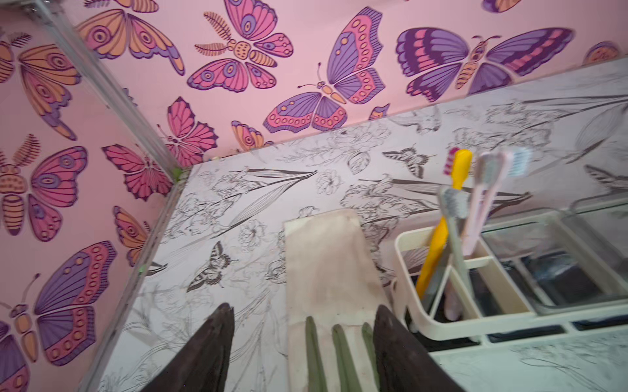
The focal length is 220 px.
- What planar move lines the claw up with the yellow brush, no forward motion? Give it in millimeters. Roughly is fine.
- right by 118 millimeters / up by 30 millimeters
- Report the depth value at the yellow brush. Give it in millimeters. Roughly is fine.
- 164 millimeters
